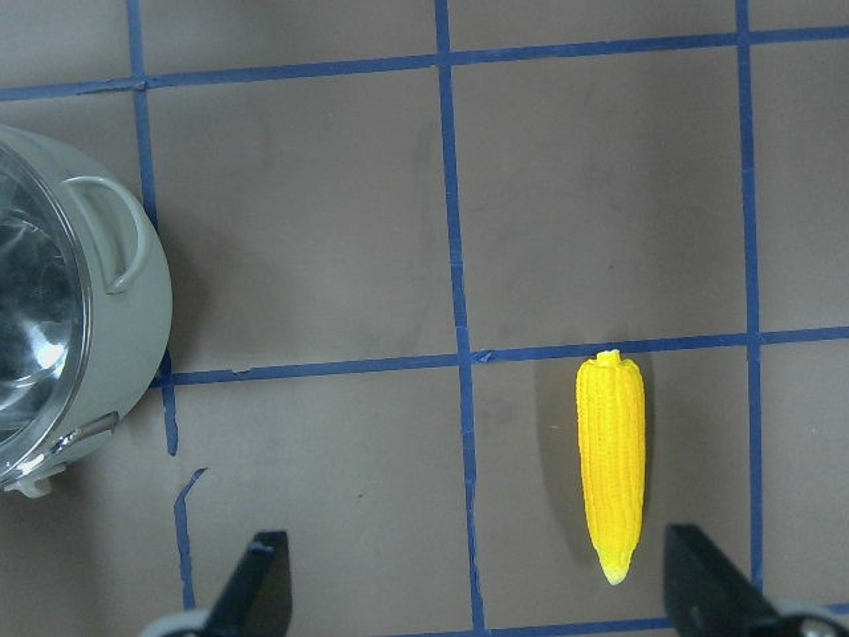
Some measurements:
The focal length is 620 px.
If the centre marker had to be moved to sit on the corn, should the marker go left or right?
(A) right
(B) left
=> A
If the lid were pushed straight toward the corn, which way would it move from the camera's view, left or right?
(A) left
(B) right
=> B
Does moving the lid to the image centre require increasing its x-coordinate?
(A) no
(B) yes
=> B
